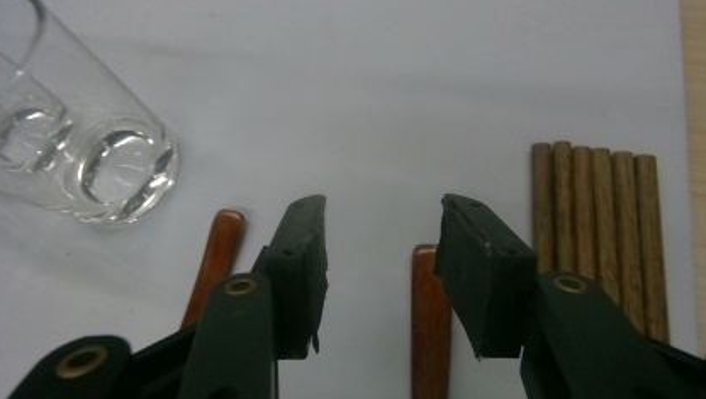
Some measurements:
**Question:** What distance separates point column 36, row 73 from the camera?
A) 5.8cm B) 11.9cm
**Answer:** B

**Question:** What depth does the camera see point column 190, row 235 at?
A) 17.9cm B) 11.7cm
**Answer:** A

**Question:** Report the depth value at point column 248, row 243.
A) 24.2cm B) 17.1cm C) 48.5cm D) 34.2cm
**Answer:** B

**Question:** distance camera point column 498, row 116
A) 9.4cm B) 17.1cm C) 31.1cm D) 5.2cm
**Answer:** B

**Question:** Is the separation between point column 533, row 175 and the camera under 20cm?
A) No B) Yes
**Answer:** B

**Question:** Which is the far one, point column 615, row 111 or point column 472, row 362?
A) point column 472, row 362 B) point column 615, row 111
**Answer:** B

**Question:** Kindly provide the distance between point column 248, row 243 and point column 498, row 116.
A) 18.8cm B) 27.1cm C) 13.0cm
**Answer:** C

